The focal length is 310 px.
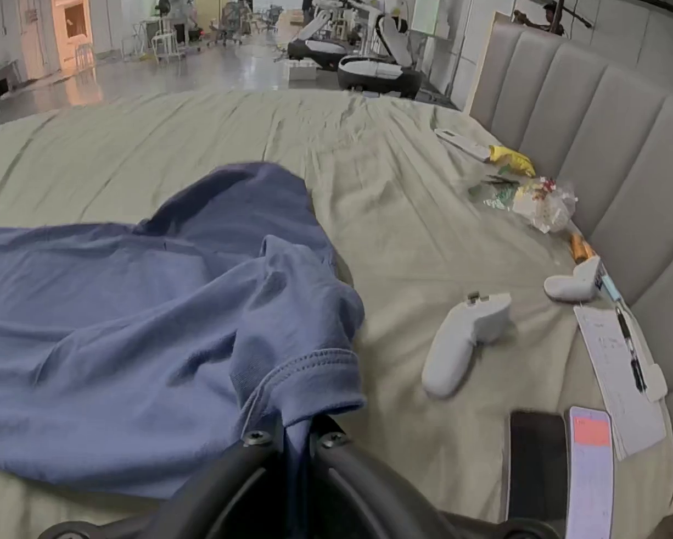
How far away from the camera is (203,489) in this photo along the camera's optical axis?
5.7cm

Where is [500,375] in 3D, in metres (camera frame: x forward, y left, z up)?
(0.276, -0.167, -0.103)

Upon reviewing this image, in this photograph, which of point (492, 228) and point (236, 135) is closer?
point (492, 228)

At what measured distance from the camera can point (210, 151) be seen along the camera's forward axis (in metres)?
0.50

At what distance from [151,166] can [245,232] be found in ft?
0.86

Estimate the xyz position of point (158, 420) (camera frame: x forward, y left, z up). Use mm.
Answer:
(177, 123, -106)

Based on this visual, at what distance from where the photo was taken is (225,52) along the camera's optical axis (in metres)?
4.23

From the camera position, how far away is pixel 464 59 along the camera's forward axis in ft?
8.42

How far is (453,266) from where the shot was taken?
0.38m

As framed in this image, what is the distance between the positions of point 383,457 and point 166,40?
5797mm

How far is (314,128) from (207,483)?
66.4cm

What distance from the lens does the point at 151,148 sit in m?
0.49

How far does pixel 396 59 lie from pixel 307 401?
9.990ft

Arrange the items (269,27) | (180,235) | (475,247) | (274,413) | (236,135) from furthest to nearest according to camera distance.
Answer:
(269,27)
(236,135)
(475,247)
(180,235)
(274,413)

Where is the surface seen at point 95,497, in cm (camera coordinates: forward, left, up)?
(13.8, 17.2, -16.8)

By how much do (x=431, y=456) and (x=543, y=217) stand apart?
40.8cm

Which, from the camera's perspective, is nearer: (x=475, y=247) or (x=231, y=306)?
(x=231, y=306)

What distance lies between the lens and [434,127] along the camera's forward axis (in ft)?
2.43

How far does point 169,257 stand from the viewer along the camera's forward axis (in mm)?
295

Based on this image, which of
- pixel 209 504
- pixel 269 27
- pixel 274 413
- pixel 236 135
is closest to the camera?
pixel 209 504

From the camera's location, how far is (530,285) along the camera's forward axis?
0.38 m

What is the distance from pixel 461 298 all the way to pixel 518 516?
23.4 cm

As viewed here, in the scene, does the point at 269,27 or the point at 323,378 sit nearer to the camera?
the point at 323,378
